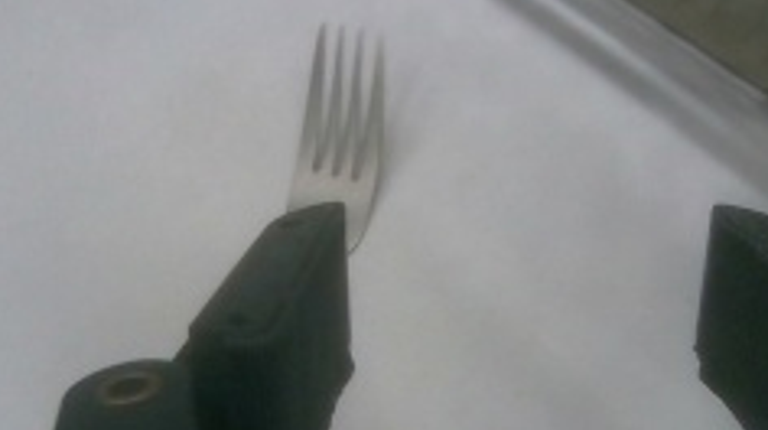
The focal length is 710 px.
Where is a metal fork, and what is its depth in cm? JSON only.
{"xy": [343, 135], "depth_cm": 20.4}
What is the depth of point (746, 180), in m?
0.189
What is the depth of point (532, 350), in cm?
18.2
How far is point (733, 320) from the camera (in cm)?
9.2
